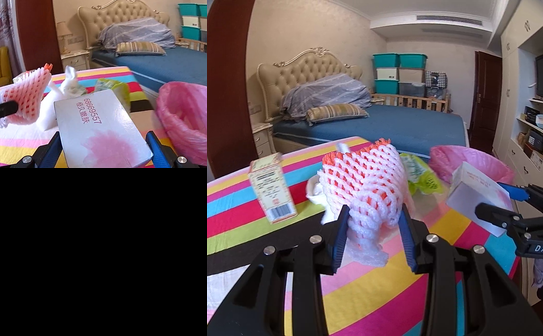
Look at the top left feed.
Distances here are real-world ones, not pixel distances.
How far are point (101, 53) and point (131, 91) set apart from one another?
1.554 meters

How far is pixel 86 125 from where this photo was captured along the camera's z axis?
0.350 feet

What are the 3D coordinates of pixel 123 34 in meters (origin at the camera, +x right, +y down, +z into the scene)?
(0.279, -0.704, 1.728)

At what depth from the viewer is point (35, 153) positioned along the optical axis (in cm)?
7.4

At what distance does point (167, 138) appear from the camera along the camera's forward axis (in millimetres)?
187

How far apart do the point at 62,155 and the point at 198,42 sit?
3480 mm

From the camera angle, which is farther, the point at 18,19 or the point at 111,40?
the point at 111,40

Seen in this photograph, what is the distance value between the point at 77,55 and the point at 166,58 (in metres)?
1.147

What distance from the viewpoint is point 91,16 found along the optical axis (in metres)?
1.893

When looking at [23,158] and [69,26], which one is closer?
[23,158]

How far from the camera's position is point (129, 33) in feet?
5.718

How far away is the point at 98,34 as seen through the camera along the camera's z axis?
6.637ft

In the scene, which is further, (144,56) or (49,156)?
(144,56)

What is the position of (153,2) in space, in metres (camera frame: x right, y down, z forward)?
(1.104, -1.900, 2.370)

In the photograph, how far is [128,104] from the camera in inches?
10.74

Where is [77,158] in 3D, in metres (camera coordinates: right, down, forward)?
(-0.020, 0.054, 0.083)

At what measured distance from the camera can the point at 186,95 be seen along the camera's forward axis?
31.3 centimetres

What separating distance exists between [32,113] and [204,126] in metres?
0.452

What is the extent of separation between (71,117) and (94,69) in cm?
47.6

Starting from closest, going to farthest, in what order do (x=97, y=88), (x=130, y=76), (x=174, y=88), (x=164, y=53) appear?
1. (x=97, y=88)
2. (x=174, y=88)
3. (x=130, y=76)
4. (x=164, y=53)

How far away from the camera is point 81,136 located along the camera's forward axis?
0.322ft

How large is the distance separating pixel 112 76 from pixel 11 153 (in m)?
0.403

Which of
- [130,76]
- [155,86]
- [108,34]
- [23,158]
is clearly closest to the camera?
[23,158]
